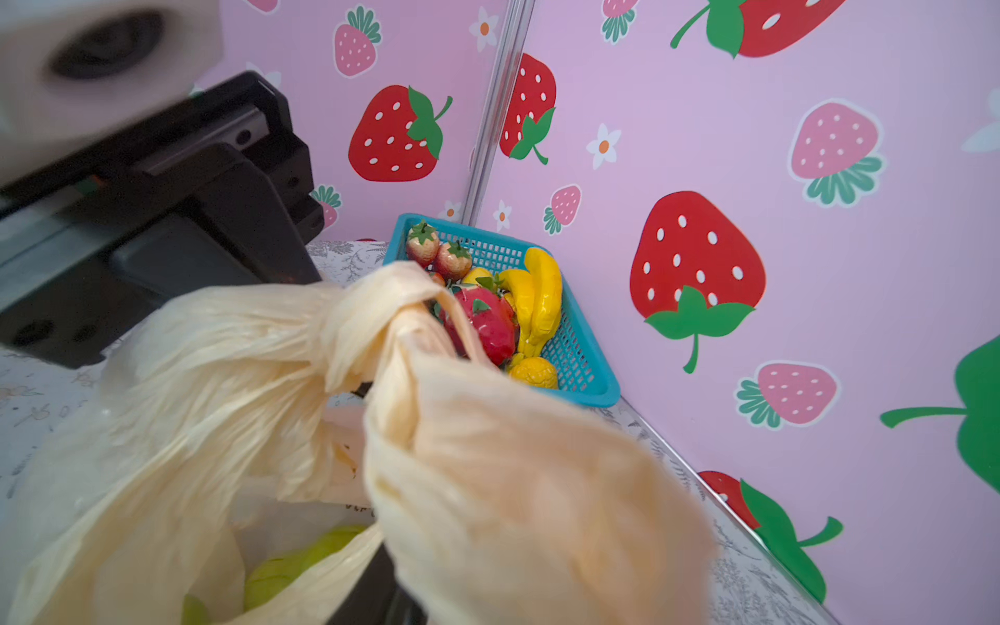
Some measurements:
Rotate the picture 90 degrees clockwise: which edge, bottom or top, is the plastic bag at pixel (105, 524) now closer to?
top
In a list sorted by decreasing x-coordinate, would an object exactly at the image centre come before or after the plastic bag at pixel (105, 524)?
before
